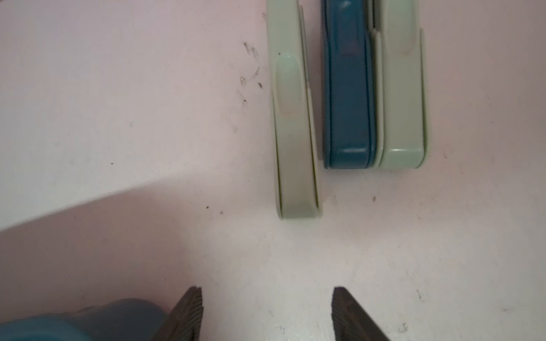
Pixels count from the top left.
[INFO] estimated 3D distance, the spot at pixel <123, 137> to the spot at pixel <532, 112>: 290 mm
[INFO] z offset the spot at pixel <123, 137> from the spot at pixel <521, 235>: 51 mm
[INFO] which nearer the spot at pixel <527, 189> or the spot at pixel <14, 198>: the spot at pixel <527, 189>
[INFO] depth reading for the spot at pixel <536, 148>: 144 mm
